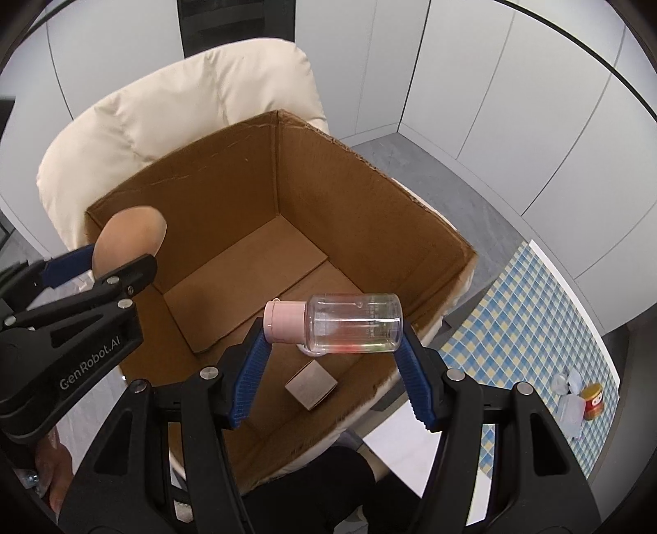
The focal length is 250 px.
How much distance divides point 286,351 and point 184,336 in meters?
0.160

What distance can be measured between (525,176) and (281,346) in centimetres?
126.2

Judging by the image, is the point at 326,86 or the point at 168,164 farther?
the point at 326,86

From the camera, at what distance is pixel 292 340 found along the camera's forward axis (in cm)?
10.4

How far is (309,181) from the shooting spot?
334 millimetres

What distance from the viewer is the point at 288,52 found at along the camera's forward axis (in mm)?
327

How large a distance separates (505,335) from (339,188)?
35.4cm

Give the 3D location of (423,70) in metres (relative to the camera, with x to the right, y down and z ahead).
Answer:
(0.500, -1.010, 1.001)

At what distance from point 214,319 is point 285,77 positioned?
1.350 feet

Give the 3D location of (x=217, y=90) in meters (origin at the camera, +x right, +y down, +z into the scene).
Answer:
(-0.186, -0.278, 0.318)

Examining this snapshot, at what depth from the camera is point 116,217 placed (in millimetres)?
133

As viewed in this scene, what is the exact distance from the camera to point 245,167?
1.073ft

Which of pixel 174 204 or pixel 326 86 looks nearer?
pixel 174 204

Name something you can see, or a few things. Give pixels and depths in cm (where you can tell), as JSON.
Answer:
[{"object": "blue checked cloth", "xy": [526, 328], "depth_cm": 34.2}, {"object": "sponge", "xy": [130, 236], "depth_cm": 12.9}, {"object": "box", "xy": [230, 181], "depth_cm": 32.5}, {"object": "small grey carton", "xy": [311, 383], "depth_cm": 27.8}, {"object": "small red-labelled jar", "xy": [591, 401]}, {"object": "pink cap", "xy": [285, 322], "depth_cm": 10.5}]

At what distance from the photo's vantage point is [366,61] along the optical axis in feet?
2.818

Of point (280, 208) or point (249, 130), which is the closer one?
point (249, 130)

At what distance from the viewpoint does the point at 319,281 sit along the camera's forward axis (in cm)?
40.5

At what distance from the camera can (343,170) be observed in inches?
10.79
